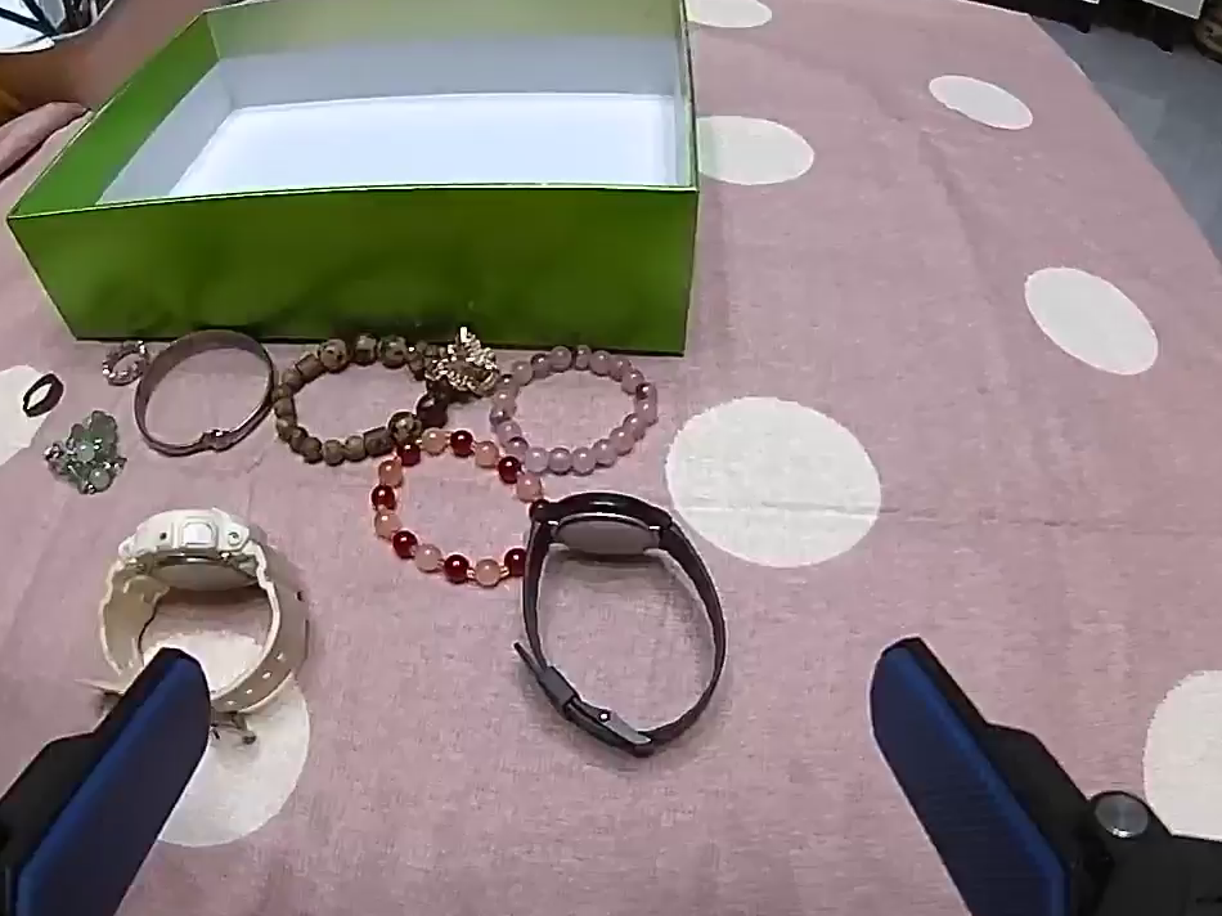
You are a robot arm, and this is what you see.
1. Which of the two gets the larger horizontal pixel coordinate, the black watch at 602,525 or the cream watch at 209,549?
The black watch
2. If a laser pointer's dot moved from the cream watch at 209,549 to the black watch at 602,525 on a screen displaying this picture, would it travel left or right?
Right
